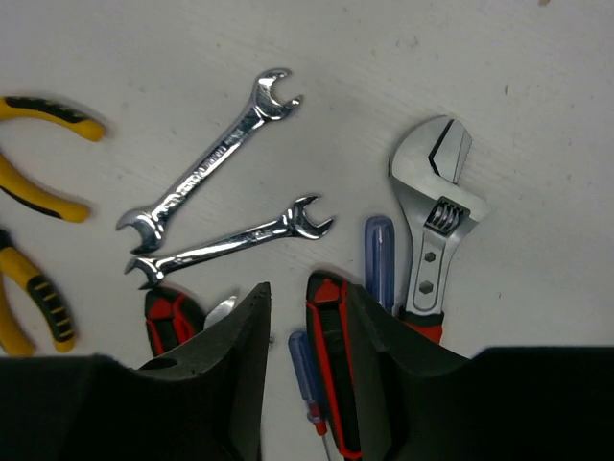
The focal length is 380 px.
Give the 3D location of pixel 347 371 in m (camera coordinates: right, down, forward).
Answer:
(0.025, 0.094, 0.256)

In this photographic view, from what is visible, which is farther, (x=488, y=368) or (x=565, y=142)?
(x=565, y=142)

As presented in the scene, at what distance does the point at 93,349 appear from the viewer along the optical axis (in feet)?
0.932

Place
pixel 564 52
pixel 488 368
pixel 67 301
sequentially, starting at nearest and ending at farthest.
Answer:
pixel 488 368, pixel 564 52, pixel 67 301

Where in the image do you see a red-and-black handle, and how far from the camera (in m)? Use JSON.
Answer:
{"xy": [331, 375], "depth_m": 0.257}

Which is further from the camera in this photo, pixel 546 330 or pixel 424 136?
pixel 546 330

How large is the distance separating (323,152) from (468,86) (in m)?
0.091

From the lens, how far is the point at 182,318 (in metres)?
0.253

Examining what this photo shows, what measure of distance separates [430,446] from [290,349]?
0.218 metres

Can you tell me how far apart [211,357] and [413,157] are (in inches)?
6.90

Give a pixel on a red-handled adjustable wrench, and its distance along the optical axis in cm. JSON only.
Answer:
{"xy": [436, 211], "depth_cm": 22.5}

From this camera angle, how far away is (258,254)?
9.98 inches

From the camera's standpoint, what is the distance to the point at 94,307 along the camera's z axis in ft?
0.897

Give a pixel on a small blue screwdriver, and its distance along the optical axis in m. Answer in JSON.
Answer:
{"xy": [303, 363], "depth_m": 0.262}

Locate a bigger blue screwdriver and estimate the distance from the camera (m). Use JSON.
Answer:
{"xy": [379, 257], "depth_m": 0.233}

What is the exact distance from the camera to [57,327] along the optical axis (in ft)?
0.869

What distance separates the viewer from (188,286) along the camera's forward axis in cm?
26.3

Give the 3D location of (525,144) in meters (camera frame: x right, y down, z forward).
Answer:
(0.127, -0.053, 0.222)

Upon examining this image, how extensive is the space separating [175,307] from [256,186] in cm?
9.8

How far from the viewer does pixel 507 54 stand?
0.689 ft

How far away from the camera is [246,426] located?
0.308ft
